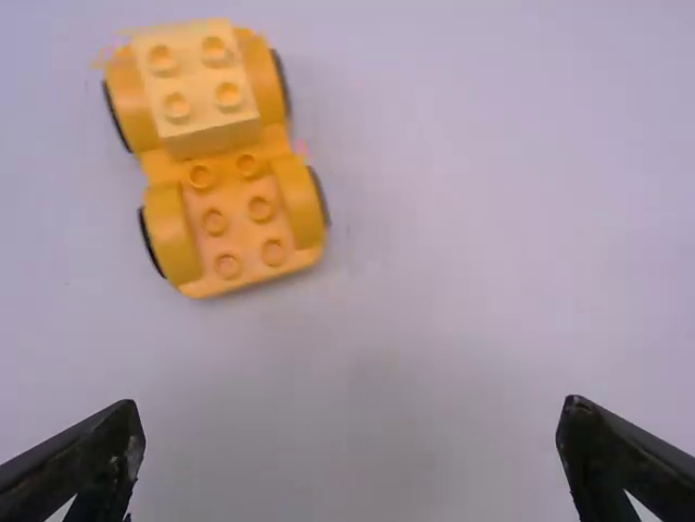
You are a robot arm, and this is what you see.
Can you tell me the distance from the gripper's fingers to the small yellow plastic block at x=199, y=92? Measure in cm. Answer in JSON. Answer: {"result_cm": 10.7}
